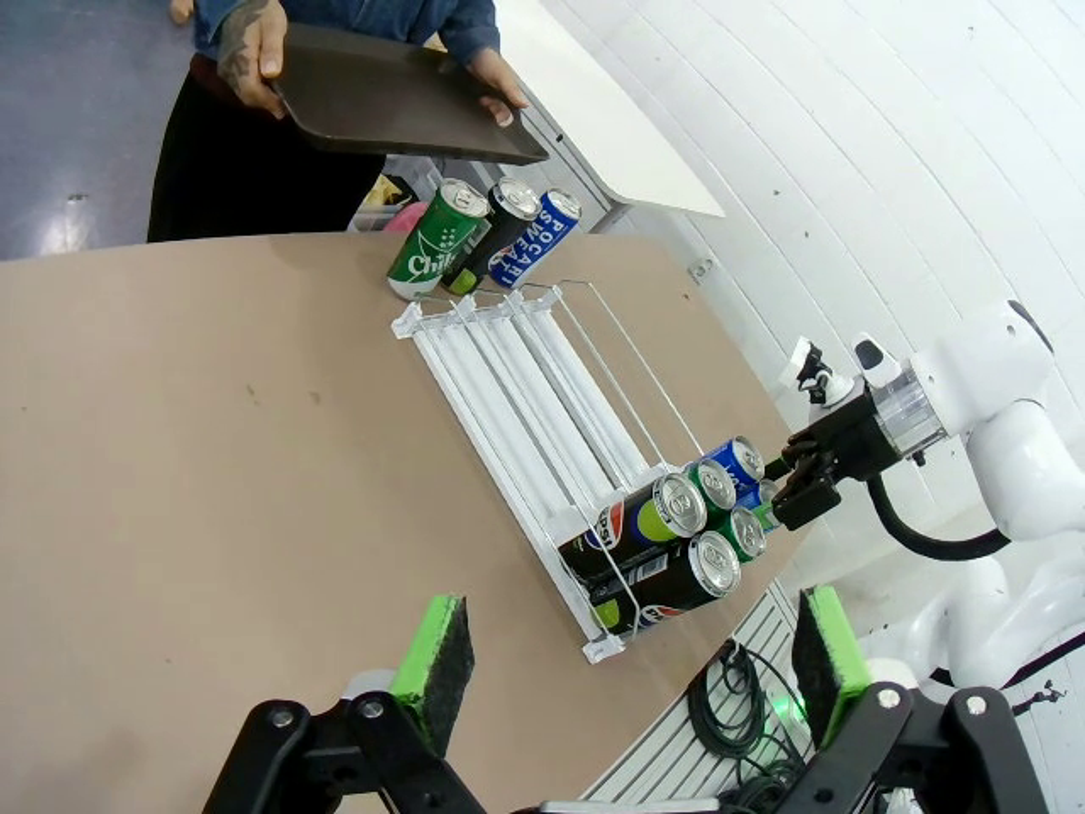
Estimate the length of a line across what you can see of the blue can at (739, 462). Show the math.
True size ≈ 5.2 cm
Endpoints: (723, 444), (757, 482)
Size in the image = √((757 − 723)² + (482 − 444)²) = 51 px
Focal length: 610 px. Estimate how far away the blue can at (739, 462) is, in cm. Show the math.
Depth = focal length × true size ÷ size in the image = 610 × 5.2 ÷ 51 = 62.2 cm
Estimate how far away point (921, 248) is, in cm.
157.8
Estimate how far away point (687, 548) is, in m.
0.472
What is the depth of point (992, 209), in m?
1.392
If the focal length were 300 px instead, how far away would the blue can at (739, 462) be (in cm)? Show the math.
Depth = focal length × true size ÷ size in the image = 300 × 5.2 ÷ 51 = 30.6 cm
